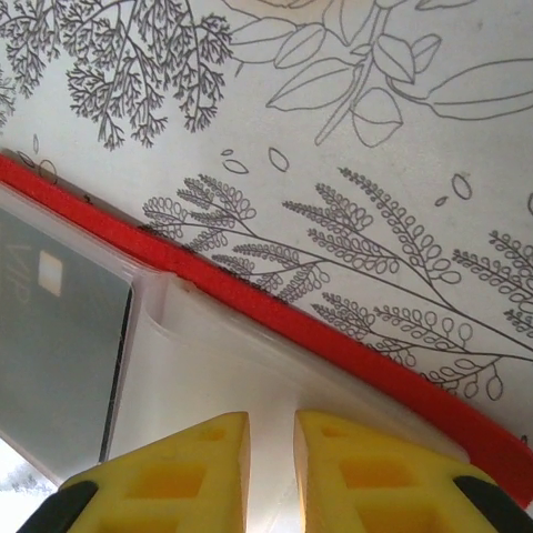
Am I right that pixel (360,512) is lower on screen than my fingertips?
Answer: Yes.
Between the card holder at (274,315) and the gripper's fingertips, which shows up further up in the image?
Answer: The card holder at (274,315) is further up in the image.
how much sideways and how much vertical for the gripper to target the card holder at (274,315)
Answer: Pointing the fingers straight at the card holder at (274,315) calls for a shift of 1 mm right and 22 mm up.
